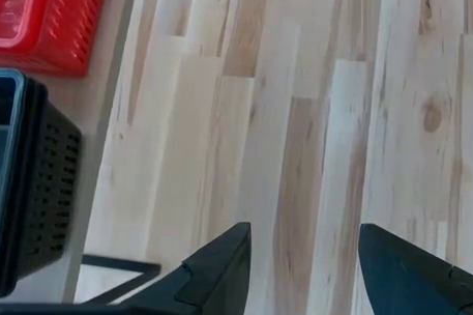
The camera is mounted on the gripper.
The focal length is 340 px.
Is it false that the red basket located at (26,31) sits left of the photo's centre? no
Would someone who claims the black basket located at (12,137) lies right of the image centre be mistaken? yes
